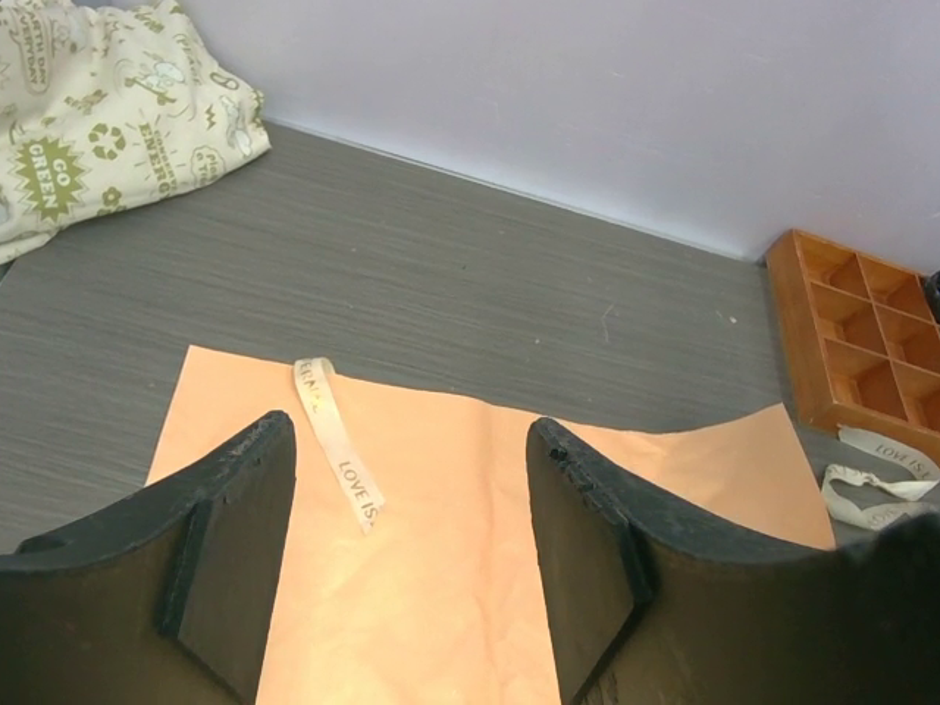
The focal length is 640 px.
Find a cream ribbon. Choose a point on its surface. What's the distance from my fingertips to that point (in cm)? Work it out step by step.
Where the fingertips would meet: pixel (407, 433), depth ≈ 14.9 cm
Cream ribbon: pixel (312, 370), depth ≈ 51.6 cm
Forward = object depth - fingertip depth = 51.6 - 14.9 = 36.7 cm
Right of the fingertips ≈ -8.3 cm
Down from the fingertips ≈ -0.7 cm
Total distance = sqrt(forward^2 + right^2 + down^2) = sqrt(36.7^2 + (-8.3)^2 + (-0.7)^2) = 37.6 cm
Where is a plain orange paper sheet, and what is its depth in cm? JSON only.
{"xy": [407, 617], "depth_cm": 44.4}
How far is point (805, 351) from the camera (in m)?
0.679
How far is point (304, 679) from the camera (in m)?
0.407
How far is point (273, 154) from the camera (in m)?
0.675
